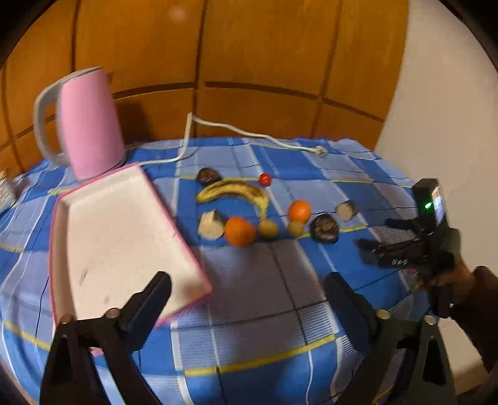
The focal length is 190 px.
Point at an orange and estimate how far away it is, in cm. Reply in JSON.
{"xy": [239, 232], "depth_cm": 23.5}
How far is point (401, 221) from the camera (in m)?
0.261
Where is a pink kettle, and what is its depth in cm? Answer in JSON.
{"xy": [92, 145], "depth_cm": 26.3}
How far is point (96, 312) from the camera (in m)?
0.147
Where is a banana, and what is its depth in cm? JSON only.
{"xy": [239, 189], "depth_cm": 31.4}
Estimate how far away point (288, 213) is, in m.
0.299
